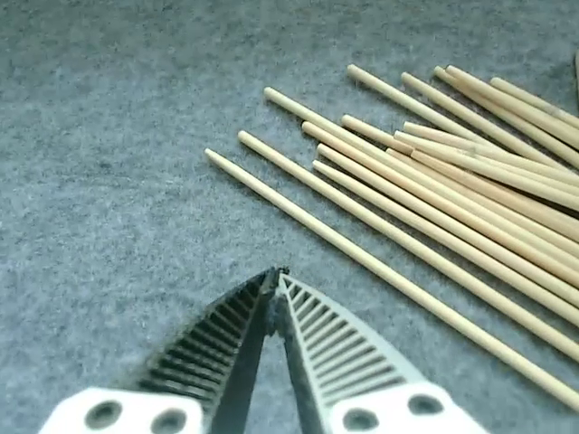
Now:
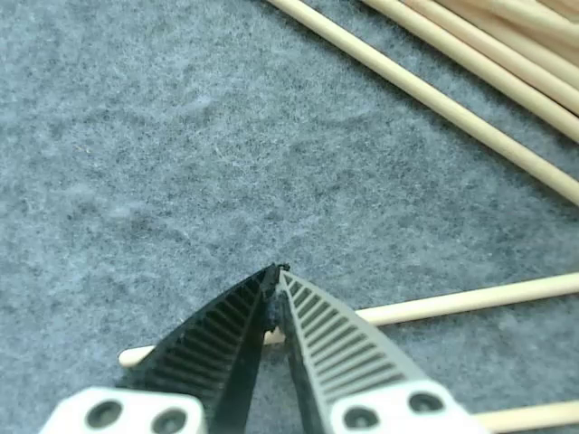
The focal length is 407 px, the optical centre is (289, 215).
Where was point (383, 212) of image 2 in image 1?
hidden
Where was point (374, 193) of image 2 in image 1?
hidden
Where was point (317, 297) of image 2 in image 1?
on the gripper
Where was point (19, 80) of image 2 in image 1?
[96, 268]
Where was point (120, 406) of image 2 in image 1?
on the gripper
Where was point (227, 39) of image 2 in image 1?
[263, 247]
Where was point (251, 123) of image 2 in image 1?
hidden
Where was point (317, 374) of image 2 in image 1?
on the gripper
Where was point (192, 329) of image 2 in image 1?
on the gripper
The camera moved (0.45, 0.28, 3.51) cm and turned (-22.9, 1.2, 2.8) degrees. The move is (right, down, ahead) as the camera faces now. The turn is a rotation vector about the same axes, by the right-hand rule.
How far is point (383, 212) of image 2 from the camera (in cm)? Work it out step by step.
Match in image 1: hidden, so can't triangulate
Depth by eye ≈ 13.2 cm
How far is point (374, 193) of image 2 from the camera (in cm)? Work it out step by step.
Match in image 1: hidden, so can't triangulate
Depth by eye ≈ 13.3 cm
